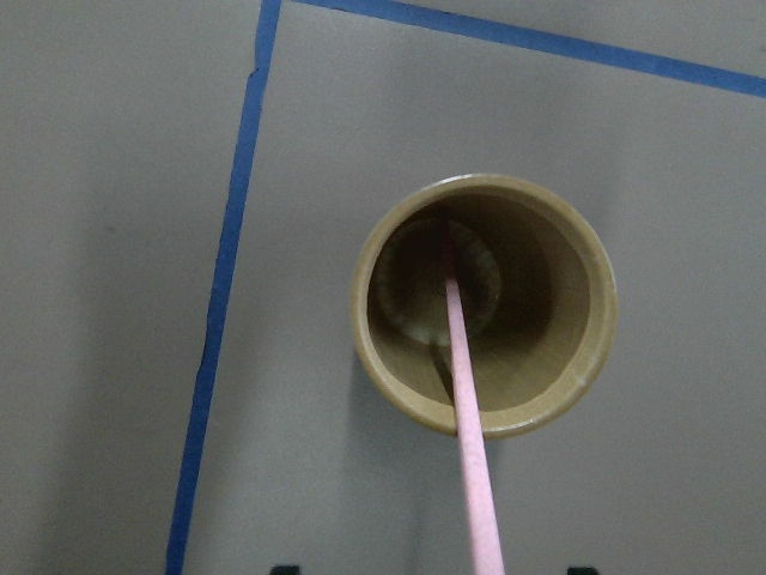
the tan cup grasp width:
8.3 cm
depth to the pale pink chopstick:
19.5 cm
